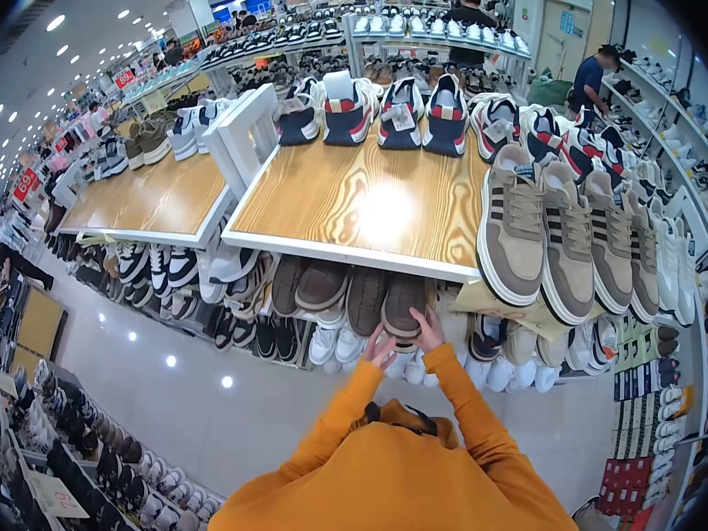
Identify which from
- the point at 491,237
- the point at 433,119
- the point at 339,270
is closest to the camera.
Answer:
the point at 491,237

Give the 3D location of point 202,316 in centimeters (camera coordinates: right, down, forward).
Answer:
(-65.9, 21.8, 104.1)

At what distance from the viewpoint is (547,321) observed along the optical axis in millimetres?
465

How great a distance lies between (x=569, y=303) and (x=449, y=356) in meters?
0.261

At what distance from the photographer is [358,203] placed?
473 mm

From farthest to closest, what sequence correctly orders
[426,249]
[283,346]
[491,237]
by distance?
[283,346] > [426,249] > [491,237]

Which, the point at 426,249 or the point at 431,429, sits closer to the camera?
the point at 426,249

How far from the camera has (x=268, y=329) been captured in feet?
3.478

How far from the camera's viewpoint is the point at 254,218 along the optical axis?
18.95 inches

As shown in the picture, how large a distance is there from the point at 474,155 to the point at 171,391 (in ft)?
10.005

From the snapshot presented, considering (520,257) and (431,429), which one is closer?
(520,257)

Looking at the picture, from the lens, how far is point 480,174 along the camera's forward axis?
0.482 metres

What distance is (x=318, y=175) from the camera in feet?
1.708

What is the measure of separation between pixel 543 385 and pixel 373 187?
1011mm

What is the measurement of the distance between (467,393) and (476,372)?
1.873 ft

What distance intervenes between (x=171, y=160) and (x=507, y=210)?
87.7cm

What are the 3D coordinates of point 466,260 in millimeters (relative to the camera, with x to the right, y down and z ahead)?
(172, -8, 393)

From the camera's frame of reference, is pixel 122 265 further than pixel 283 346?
No

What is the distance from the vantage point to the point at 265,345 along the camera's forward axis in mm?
1064

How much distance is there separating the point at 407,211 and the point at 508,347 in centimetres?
47.7

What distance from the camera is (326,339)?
99.2cm

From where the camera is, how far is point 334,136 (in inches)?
21.20

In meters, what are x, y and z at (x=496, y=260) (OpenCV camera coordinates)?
(0.199, -0.009, 0.343)
